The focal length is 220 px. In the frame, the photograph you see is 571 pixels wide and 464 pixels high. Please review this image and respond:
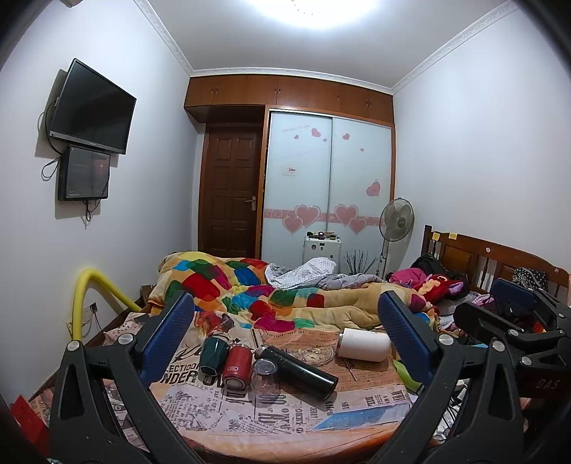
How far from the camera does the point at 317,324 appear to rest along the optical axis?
2.778 ft

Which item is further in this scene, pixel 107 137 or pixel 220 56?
pixel 220 56

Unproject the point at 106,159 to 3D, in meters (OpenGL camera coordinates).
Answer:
(-1.121, 0.442, -0.970)

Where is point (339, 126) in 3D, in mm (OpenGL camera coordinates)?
(611, 1194, -2270)

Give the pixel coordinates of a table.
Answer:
[271, 421]

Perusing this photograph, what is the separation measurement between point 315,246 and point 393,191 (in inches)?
47.83

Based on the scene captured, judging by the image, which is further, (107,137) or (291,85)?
(291,85)

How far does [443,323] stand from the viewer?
911 millimetres

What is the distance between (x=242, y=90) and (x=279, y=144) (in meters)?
0.812

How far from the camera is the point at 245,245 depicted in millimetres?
3024

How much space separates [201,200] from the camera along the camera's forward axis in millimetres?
2920

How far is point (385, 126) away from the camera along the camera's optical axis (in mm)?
2268

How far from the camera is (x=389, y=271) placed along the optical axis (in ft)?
7.618

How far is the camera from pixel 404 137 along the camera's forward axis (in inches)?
81.61

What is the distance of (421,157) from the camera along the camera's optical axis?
1780mm

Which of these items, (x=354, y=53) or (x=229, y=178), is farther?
(x=229, y=178)

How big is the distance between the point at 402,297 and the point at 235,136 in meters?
2.840

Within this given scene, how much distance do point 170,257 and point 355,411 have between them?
1.205 metres
